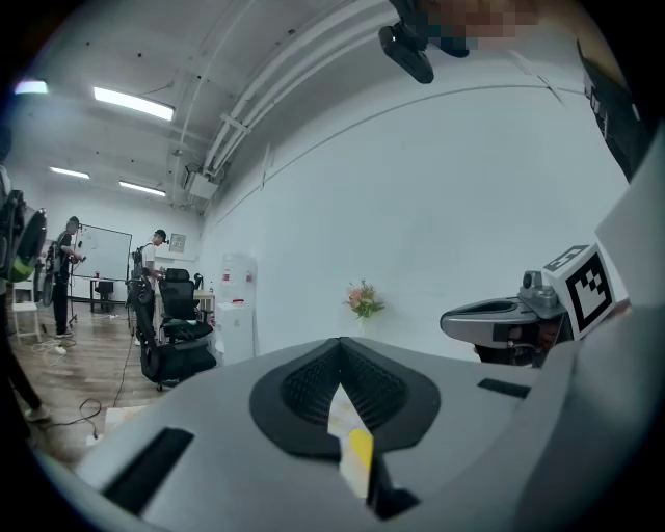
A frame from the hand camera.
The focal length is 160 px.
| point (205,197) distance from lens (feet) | 8.0 |
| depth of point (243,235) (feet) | 5.2 |
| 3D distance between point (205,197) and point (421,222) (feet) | 11.6 |
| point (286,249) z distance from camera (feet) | 3.6 |
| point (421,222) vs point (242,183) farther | point (242,183) |
